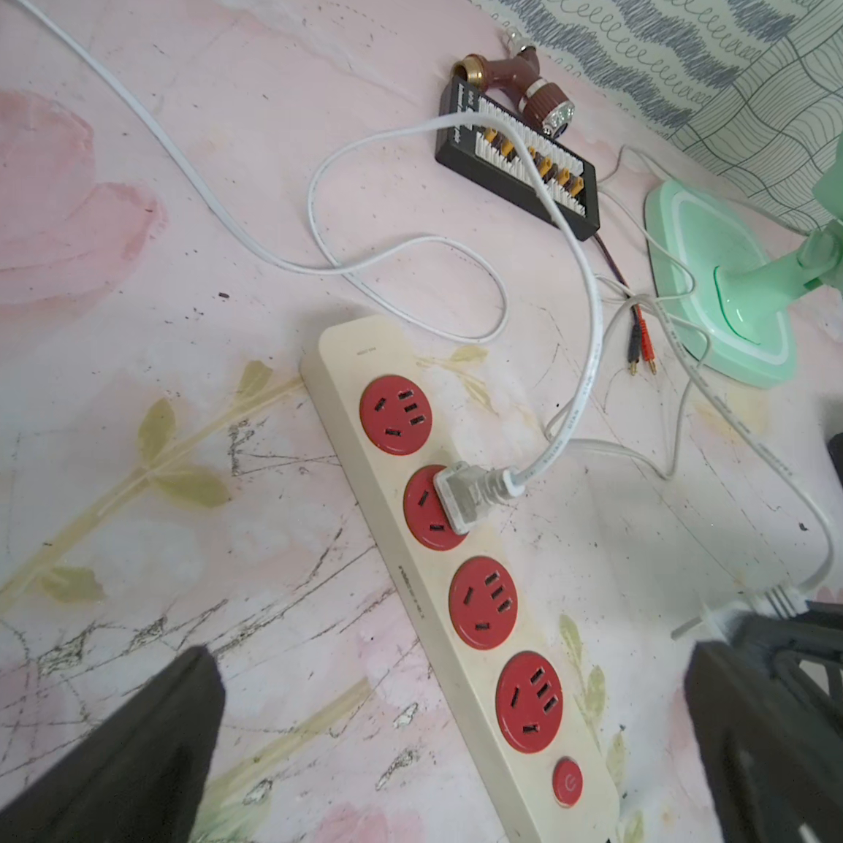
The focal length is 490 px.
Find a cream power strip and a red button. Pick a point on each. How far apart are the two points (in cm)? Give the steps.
Cream power strip: pixel (526, 735), depth ≈ 21.4 cm
Red button: pixel (565, 774), depth ≈ 21.8 cm
Difference in the image plane ≈ 2.6 cm
Depth difference = 21.8 − 21.4 = 0.4 cm
Straight-line distance = √(difference in the image plane² + depth difference²) = √(2.6² + 0.4²) = 2.6 cm
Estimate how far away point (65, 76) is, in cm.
23.4
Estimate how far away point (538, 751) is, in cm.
21.5
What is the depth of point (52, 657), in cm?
16.8
